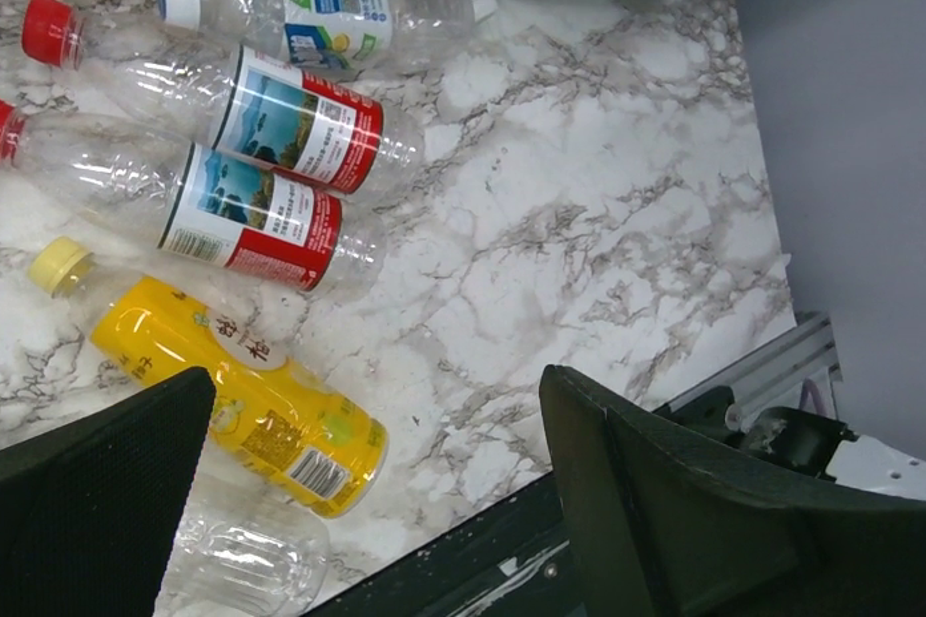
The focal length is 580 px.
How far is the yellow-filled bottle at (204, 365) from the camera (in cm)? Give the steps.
Actual span ≈ 21.7 cm
Opposite edges: (45, 250), (369, 485)
Span in pixels = √((369 - 45)² + (485 - 250)²) = 400 px
Depth = focal length × actual span / span in pixels = 580 × 21.7 / 400 = 31.5 cm
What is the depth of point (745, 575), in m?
0.063
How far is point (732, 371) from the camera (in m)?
0.620
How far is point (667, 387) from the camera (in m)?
0.572
